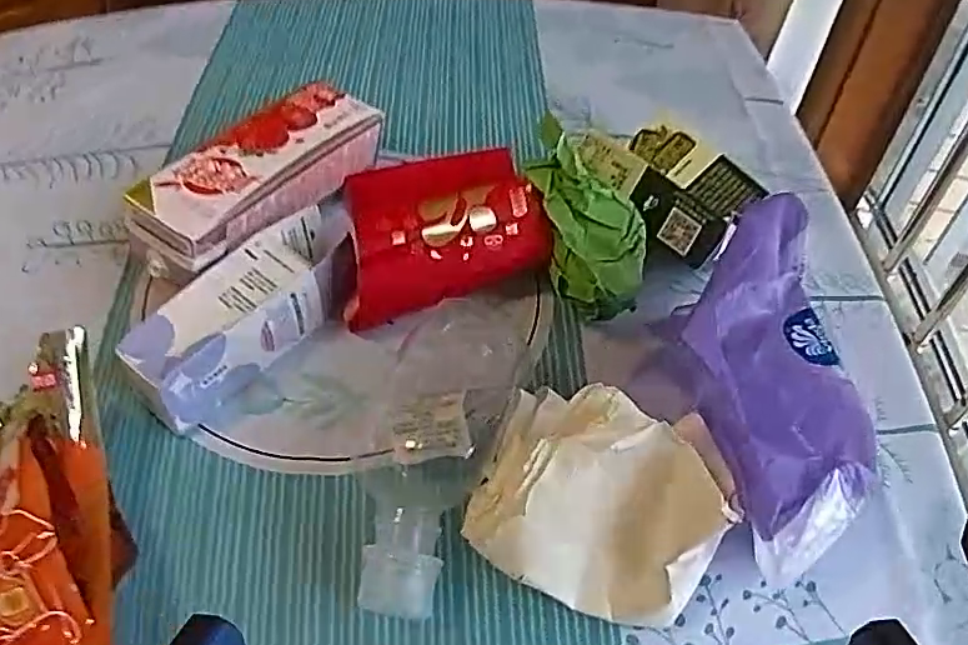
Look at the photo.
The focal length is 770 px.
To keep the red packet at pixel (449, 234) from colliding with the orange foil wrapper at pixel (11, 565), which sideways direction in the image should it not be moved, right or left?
left
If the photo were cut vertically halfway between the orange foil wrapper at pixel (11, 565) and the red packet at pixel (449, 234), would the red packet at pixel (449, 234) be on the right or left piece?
right
